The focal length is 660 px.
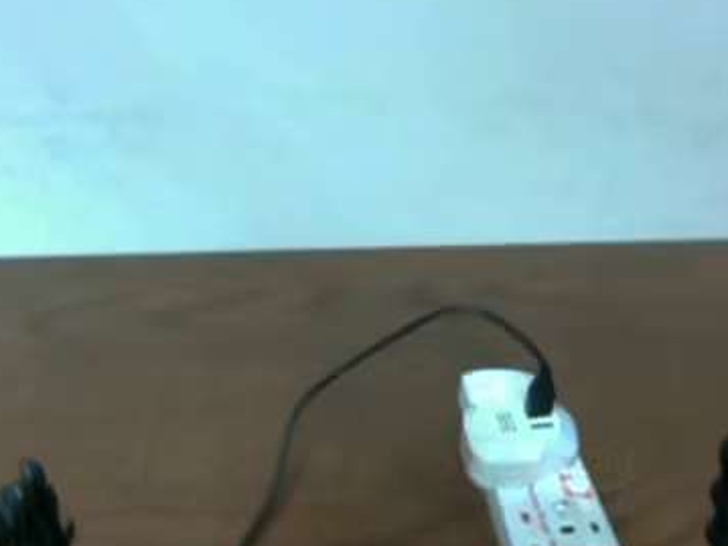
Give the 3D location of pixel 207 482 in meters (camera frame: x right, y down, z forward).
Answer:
(-0.103, 0.138, 0.433)

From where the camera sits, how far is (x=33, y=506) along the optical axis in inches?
3.32

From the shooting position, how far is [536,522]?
15.12 inches

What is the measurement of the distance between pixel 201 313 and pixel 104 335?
8.2cm

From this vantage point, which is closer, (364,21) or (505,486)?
(505,486)

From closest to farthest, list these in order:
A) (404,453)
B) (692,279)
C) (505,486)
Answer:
(505,486) → (404,453) → (692,279)

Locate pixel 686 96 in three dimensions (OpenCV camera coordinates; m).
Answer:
(0.299, -0.163, 0.606)

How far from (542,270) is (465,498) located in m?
0.284

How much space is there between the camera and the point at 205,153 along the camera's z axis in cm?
59.9

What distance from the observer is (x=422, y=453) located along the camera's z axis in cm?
45.5

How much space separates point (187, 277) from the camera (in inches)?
24.45

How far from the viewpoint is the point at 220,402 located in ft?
1.614

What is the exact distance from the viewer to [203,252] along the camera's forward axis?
0.655 m

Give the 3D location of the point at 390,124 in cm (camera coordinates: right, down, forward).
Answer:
(2.4, -13.4, 59.9)

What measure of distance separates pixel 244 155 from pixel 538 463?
1.226 feet

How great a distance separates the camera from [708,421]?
1.596ft

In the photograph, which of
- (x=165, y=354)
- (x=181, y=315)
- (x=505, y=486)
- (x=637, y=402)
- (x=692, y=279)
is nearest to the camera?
(x=505, y=486)

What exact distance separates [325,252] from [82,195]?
9.21 inches

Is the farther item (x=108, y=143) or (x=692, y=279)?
(x=692, y=279)

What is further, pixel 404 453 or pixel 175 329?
pixel 175 329

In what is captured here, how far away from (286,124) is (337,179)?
0.234 feet

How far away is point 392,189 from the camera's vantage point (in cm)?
63.6

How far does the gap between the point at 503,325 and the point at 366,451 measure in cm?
18.1
